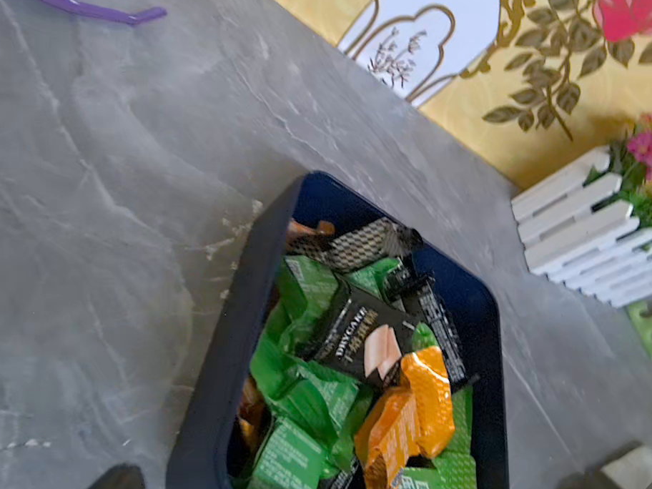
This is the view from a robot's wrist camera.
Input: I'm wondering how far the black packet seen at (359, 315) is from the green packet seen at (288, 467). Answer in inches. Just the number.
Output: 3
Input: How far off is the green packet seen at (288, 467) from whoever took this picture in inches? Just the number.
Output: 9
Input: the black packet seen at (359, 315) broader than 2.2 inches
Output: Nope.
